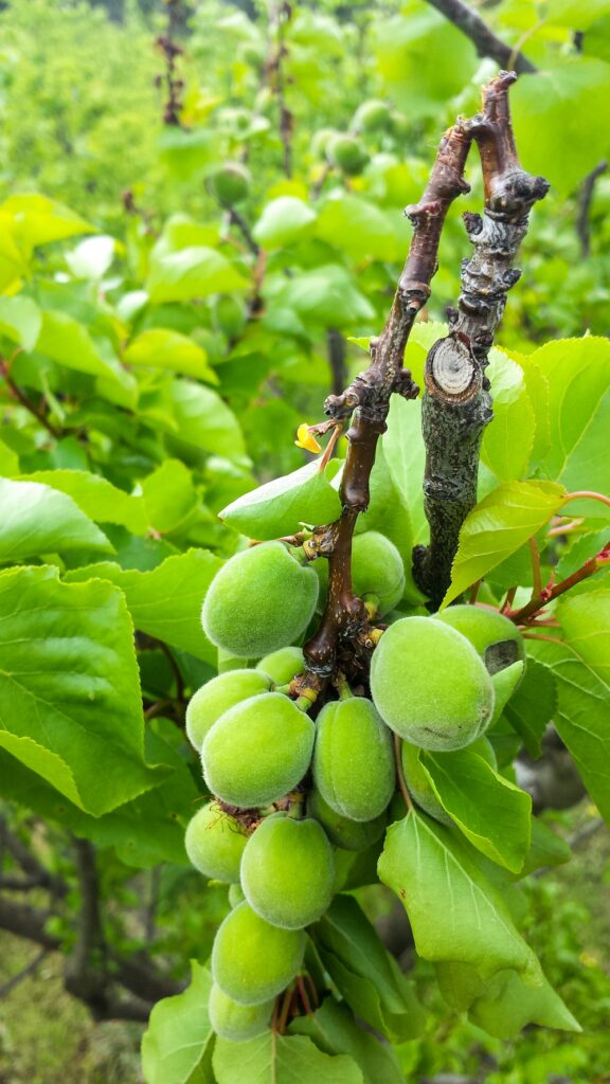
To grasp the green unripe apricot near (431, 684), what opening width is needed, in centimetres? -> 2.6 cm
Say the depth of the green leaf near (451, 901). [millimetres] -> It's 265 mm away.
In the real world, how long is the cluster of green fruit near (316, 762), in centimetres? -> close to 12.6 cm
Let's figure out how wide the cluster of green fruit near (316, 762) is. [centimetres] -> I'd put it at 6.7 cm.
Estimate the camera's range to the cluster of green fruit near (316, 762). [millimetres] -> 275 mm.
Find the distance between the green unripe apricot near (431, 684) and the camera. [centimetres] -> The camera is 25.3 cm from the green unripe apricot near (431, 684).
